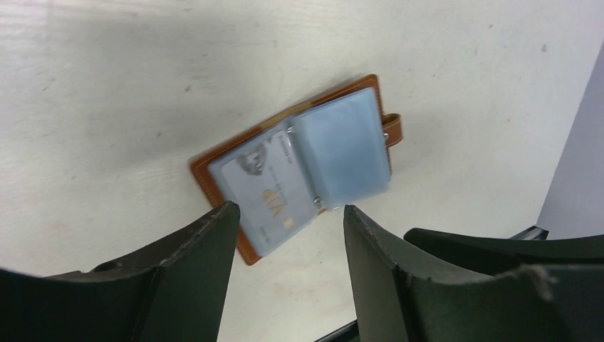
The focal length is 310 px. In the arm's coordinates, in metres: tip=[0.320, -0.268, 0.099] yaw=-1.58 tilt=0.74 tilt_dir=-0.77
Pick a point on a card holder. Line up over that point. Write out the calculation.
Card holder: at (292, 127)
Going straight down, the gripper lands at: (233, 163)
Error right in the picture ≈ 0.048 m
Error up in the picture ≈ 0.018 m
Picture right, in the arm's axes = (cos(yaw), sin(yaw)) = (cos(-1.58), sin(-1.58)) = (-0.009, -1.000)
Picture up, in the arm's axes = (-sin(yaw), cos(yaw)) = (1.000, -0.009)
Move = error right × picture right + error up × picture up = 0.048 × (-0.009, -1.000) + 0.018 × (1.000, -0.009) = (0.018, -0.048) m
Target = tip + move = (0.320, -0.268) + (0.018, -0.048) = (0.338, -0.316) m
Length of the move = √(0.018² + (-0.048)²) = 0.051 m
Already lined up (within 0.02 m)? 0.051 ≥ 0.02, so no
